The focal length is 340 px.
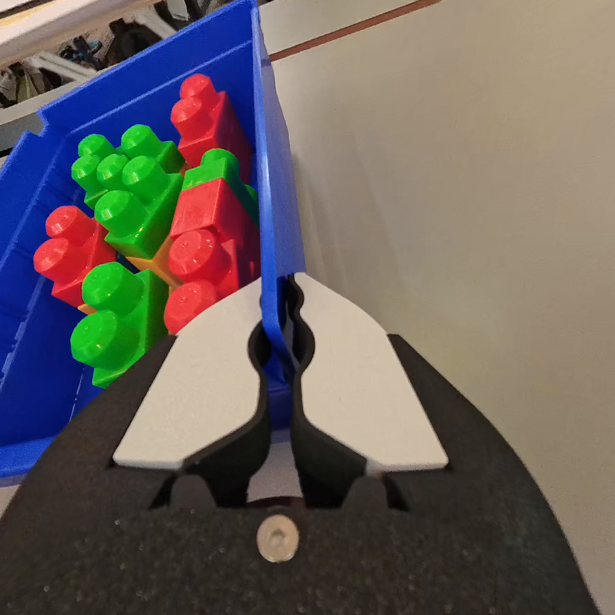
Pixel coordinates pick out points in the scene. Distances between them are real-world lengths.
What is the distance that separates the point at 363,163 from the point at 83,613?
304mm

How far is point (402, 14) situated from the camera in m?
0.382

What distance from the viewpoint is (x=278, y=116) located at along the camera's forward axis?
22.4 cm

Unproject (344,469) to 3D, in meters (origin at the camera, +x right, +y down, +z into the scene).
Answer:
(0.007, 0.032, 0.068)

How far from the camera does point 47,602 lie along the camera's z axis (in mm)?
41

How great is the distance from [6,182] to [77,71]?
12.62 inches

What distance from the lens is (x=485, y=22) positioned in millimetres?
336

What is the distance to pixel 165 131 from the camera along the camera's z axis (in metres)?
0.298

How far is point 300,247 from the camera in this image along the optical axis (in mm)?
199

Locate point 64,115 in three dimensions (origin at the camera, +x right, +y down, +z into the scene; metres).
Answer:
(-0.213, -0.168, 0.278)

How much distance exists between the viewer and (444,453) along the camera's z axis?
6.8 cm

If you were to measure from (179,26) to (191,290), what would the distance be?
2.996m

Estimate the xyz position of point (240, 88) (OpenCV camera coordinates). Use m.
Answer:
(-0.058, -0.185, 0.280)

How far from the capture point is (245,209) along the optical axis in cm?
21.3

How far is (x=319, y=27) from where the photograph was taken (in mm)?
421

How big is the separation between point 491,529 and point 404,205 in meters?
0.233

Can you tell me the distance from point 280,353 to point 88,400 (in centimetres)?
19.8
